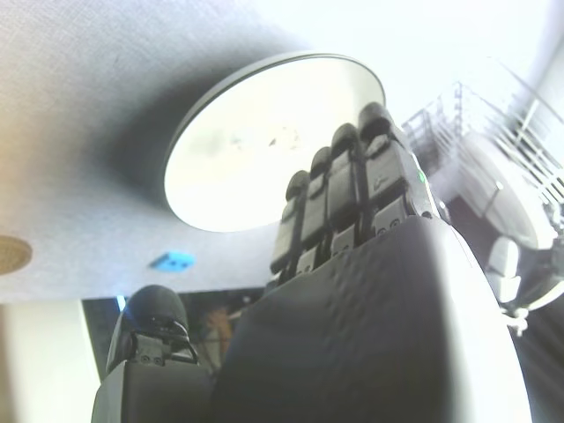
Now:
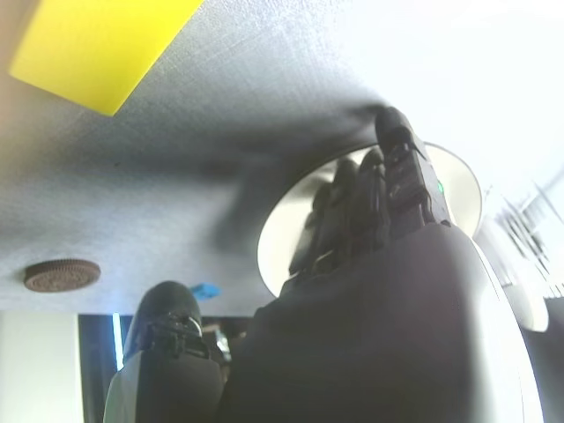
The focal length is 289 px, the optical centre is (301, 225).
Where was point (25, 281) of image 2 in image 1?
out of view
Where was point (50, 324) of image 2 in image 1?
[53, 329]
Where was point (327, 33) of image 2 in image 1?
out of view
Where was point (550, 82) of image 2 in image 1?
out of view
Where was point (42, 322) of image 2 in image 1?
[45, 328]
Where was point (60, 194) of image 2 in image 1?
out of view
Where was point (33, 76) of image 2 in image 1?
out of view
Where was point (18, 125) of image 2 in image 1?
out of view
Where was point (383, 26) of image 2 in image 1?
out of view
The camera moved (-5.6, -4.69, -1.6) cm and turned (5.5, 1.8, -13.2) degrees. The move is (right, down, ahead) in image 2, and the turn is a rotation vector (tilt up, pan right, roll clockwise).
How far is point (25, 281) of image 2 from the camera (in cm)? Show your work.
In image 1: out of view, so can't triangulate
Depth ≈ 19.2 cm
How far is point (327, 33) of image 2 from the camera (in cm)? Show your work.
In image 1: out of view, so can't triangulate
Depth ≈ 11.5 cm
